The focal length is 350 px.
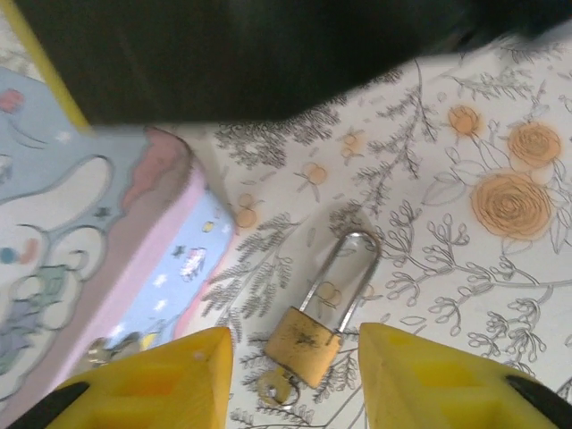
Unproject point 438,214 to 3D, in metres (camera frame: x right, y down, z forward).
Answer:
(0.080, -0.001, 0.186)

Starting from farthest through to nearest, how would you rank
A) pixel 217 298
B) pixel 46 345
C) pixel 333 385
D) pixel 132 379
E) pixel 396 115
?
pixel 396 115 → pixel 217 298 → pixel 333 385 → pixel 46 345 → pixel 132 379

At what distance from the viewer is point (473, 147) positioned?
197mm

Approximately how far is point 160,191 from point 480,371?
10.8 cm

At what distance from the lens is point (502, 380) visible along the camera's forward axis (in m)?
0.06

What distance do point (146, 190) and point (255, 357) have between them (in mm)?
98

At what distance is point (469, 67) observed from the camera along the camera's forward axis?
21.7cm

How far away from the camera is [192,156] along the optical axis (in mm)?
128

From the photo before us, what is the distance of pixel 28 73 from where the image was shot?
26.4 cm

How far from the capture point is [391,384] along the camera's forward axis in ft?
0.21

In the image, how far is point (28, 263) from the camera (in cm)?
12.0

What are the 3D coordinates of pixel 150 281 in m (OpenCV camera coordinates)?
(-0.053, 0.025, 0.132)

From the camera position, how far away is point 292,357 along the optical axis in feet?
0.51

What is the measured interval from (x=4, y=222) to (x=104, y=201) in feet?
0.13

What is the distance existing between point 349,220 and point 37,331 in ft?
0.47

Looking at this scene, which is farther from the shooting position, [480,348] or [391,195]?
[391,195]

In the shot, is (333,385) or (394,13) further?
(333,385)
